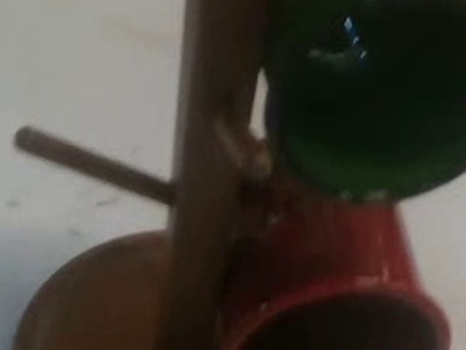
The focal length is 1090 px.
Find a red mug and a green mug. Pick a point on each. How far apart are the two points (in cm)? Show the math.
Red mug: at (310, 262), depth ≈ 42.5 cm
Green mug: at (396, 64), depth ≈ 41.6 cm
Offset across the image ≈ 8.3 cm
Depth offset = 42.5 - 41.6 = 0.9 cm
Distance = √(offset across the image² + depth offset²) = √(8.3² + 0.9²) = 8.3 cm
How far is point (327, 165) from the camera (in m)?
0.379
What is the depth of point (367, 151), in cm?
39.4
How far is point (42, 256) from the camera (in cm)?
55.8
